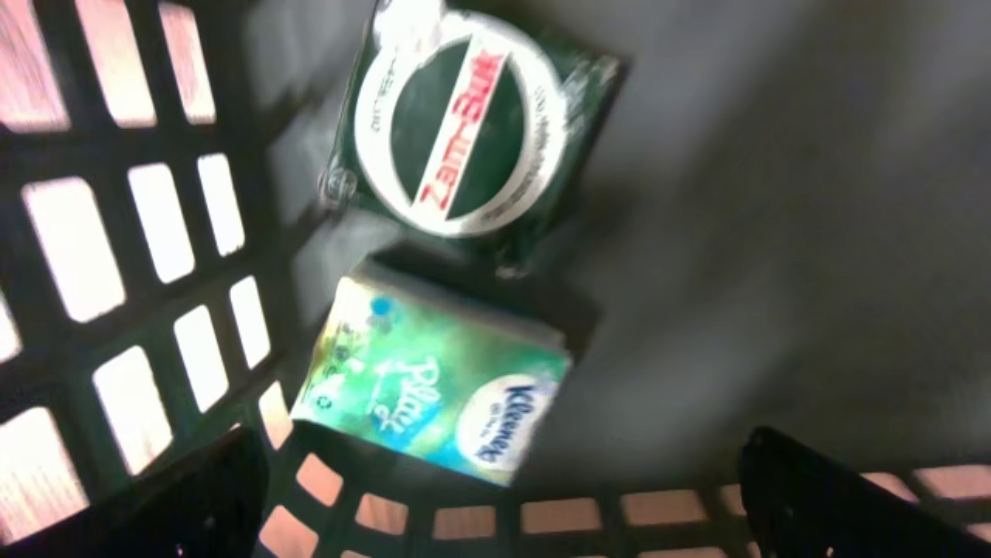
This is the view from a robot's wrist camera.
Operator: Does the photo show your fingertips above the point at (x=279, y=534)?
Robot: yes
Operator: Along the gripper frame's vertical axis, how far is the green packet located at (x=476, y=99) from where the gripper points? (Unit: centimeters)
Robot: 5.6 up
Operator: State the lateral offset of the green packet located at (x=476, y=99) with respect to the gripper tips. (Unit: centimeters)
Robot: 0.5 to the left
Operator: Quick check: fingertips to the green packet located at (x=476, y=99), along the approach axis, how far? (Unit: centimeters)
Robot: 6.8
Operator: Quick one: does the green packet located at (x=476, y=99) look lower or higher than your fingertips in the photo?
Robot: higher
